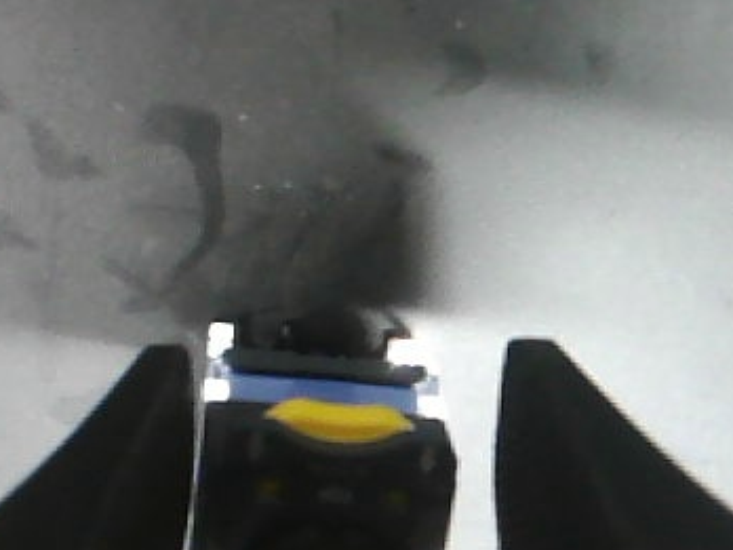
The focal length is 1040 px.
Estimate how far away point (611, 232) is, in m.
0.152
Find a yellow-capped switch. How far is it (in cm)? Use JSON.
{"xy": [319, 420], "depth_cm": 11.6}
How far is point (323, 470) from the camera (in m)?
0.110
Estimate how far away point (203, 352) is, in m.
0.148
